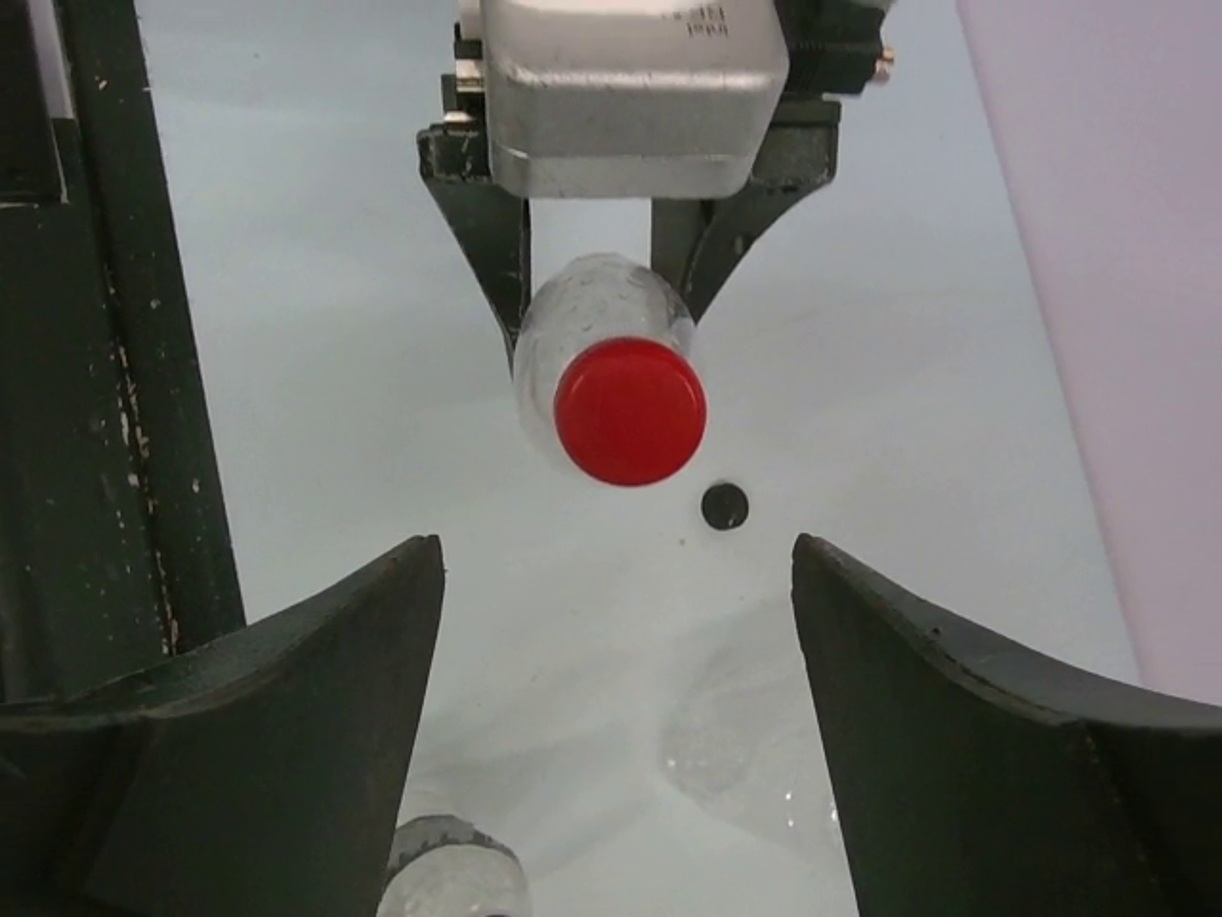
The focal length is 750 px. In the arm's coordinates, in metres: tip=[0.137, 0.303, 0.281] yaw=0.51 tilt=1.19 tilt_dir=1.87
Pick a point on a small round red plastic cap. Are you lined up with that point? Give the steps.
Small round red plastic cap: pixel (631, 396)
Spot straight below the gripper: (379, 612)
Gap right in the image ~ -0.001 m
Gap up in the image ~ 0.028 m
Image right, in the arm's axes = (cos(yaw), sin(yaw)) = (cos(0.51), sin(0.51)) = (0.873, 0.488)
Image up, in the arm's axes = (-sin(yaw), cos(yaw)) = (-0.488, 0.873)
Move = gap right * image right + gap up * image up = -0.001 * (0.873, 0.488) + 0.028 * (-0.488, 0.873) = (-0.015, 0.024) m
Target = tip + move = (0.137, 0.303) + (-0.015, 0.024) = (0.122, 0.327) m
Distance to move = sqrt((-0.015)**2 + 0.024**2) = 0.028 m
Lined up (within 0.02 m)? 0.028 >= 0.02, so no
